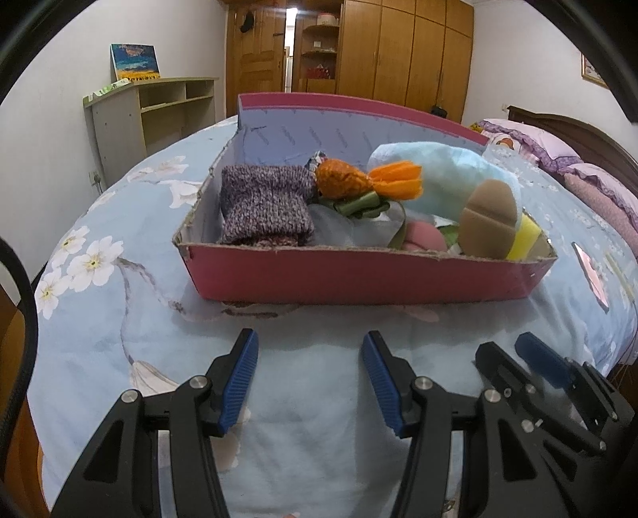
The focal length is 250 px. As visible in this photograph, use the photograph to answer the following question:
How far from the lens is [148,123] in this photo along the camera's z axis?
123.3 centimetres

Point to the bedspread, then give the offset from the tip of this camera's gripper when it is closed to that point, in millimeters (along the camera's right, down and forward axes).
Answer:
(120, 339), offset (-109, 4, -24)

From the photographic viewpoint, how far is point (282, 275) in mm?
122

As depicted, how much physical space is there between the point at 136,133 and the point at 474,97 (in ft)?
10.984

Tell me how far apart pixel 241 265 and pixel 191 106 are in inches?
90.03

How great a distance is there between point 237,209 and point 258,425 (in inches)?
4.49

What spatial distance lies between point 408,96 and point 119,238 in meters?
3.155

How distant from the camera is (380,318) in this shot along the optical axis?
0.138 meters

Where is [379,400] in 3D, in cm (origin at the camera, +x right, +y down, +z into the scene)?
(2.9, 5.3, 8.8)

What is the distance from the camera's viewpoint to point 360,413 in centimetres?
9.9

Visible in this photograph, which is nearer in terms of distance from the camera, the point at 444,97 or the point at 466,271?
the point at 466,271

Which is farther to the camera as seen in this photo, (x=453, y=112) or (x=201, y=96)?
(x=453, y=112)

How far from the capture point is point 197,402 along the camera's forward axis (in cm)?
6.6

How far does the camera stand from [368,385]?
109 millimetres

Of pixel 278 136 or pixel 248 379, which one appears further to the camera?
pixel 278 136

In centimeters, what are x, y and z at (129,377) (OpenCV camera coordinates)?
(-9.4, 5.6, 9.4)

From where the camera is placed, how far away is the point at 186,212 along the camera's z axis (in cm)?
19.3

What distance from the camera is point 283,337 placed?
12.7cm
